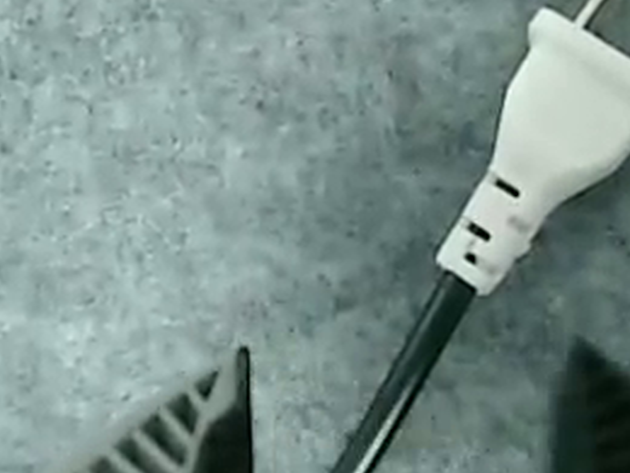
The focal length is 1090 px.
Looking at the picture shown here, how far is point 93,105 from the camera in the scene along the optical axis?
0.178 meters

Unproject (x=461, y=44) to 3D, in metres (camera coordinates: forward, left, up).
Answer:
(0.167, -0.023, 0.029)

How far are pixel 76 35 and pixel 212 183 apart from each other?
3.4 centimetres

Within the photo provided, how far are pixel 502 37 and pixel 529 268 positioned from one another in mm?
35

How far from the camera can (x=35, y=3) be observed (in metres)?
0.181

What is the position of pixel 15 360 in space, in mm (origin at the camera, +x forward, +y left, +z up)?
(177, 47, -20)

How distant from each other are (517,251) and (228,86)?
0.175 feet

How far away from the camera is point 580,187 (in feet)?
0.504

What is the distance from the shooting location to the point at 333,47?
17.1cm

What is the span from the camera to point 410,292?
0.542ft

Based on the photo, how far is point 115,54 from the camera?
17.8 cm

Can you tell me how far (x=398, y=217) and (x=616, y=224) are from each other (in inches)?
1.28

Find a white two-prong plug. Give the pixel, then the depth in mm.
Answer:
[580,122], 150 mm

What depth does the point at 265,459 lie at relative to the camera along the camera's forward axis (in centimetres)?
16.8

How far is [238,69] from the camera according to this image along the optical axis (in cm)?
17.3
